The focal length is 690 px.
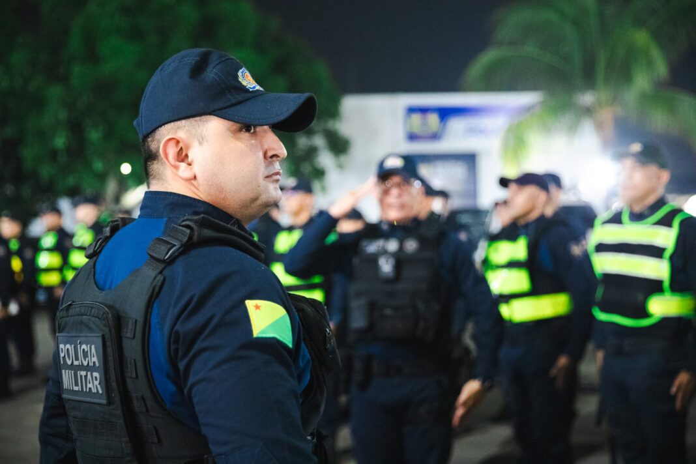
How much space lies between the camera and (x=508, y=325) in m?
5.34

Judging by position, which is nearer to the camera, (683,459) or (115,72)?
(683,459)

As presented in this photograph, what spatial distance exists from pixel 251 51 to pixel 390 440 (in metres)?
15.7

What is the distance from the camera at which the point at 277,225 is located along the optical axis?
277 inches

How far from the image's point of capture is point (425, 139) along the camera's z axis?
82.1 ft

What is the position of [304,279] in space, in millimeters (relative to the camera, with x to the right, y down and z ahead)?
(-265, 284, 4172)

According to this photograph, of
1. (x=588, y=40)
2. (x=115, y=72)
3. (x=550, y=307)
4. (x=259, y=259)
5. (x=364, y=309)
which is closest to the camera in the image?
(x=259, y=259)

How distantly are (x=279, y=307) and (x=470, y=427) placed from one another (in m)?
5.83

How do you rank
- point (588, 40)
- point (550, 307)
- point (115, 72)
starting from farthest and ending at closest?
point (588, 40) > point (115, 72) > point (550, 307)

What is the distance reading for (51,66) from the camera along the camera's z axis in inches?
687

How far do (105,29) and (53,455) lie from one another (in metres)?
16.6

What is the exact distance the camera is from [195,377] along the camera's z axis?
124 cm

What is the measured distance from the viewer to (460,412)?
12.2 ft

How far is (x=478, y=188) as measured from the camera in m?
25.4

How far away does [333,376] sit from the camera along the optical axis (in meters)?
5.75

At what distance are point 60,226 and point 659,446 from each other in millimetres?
8988

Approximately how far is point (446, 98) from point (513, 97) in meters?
2.53

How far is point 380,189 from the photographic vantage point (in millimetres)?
4148

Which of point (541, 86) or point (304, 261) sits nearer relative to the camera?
point (304, 261)

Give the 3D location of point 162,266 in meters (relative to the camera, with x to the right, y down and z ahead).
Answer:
(-0.36, 0.07, 1.35)

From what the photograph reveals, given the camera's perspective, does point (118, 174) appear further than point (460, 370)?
Yes

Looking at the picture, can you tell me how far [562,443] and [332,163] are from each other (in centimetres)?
2004

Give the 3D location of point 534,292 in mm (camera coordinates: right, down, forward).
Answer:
(1418, 458, 5262)
